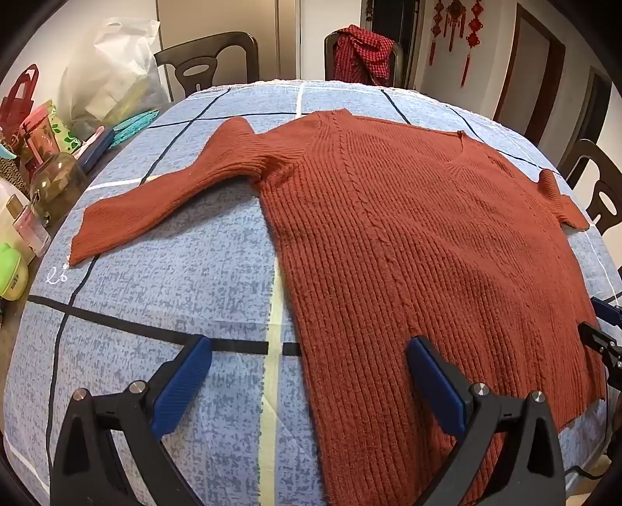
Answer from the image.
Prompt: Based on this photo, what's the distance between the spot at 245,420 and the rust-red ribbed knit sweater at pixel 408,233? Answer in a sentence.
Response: The distance from the spot at 245,420 to the rust-red ribbed knit sweater at pixel 408,233 is 13.8 cm.

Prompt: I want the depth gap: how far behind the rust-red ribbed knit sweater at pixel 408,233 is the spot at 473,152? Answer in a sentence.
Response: Measured from the camera, the spot at 473,152 sits behind the rust-red ribbed knit sweater at pixel 408,233 by 10.0 cm.

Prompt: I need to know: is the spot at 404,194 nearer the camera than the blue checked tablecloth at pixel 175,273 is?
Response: Nope

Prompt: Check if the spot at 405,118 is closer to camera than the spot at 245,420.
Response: Nope

